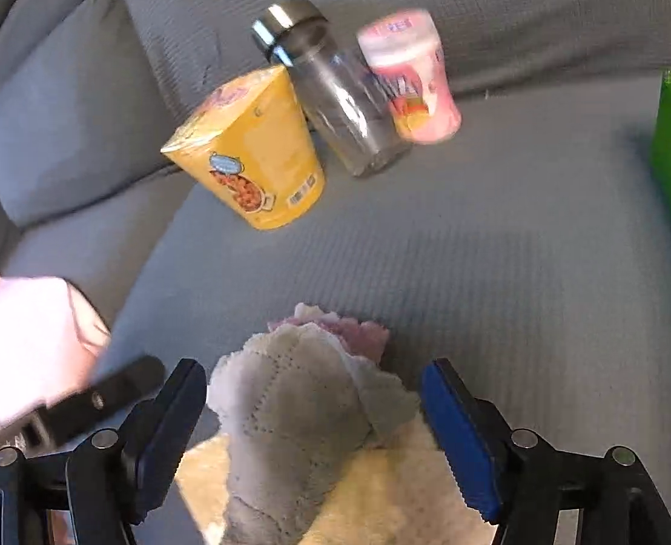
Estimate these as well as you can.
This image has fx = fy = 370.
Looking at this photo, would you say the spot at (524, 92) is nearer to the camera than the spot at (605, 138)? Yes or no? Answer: No
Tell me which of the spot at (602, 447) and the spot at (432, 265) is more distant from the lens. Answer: The spot at (432, 265)
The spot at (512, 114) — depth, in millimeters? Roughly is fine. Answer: 283 millimeters
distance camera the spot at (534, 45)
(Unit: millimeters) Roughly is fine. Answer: 254 millimeters
